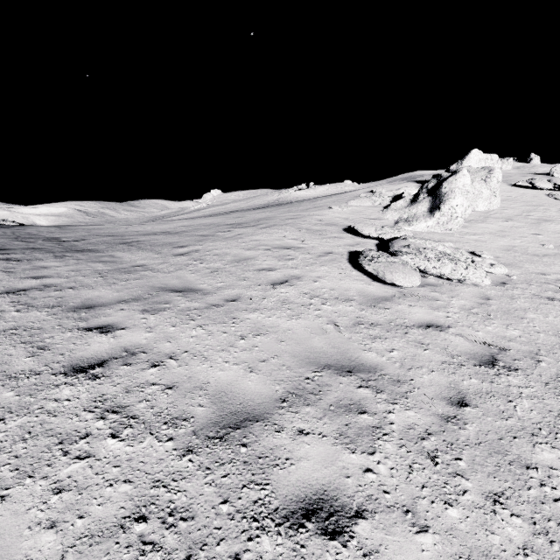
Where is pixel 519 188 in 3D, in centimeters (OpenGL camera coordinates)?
(1521, 581, -1780)

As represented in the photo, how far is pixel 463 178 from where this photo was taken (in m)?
11.5

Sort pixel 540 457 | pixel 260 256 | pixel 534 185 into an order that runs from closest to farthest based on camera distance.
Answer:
pixel 540 457
pixel 260 256
pixel 534 185

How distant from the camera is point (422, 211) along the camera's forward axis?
496 inches

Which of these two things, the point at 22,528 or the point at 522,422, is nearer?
the point at 22,528

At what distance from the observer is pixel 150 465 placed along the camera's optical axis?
2551 millimetres

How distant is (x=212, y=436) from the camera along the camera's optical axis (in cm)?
286

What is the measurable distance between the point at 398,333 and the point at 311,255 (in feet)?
13.7

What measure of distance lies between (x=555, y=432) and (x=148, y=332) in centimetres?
549

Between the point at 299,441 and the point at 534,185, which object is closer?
the point at 299,441

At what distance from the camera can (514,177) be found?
43.2 m

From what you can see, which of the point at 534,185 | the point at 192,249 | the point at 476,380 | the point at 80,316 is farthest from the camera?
the point at 534,185

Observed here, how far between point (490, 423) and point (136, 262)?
9061 mm

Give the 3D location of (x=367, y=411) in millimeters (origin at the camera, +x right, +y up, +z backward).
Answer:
(1017, -1539, -3271)

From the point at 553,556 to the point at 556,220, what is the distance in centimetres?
1622

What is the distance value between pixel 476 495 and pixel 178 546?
2506mm

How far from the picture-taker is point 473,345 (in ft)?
15.7

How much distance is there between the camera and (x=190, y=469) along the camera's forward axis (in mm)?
2535

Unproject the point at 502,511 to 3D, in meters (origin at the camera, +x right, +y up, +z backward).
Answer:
(1.88, -1.95, -2.36)

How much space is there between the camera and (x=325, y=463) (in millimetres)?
2662

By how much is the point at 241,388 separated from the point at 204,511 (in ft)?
4.44

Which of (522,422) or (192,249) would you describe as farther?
(192,249)

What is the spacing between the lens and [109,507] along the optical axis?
2.22 m
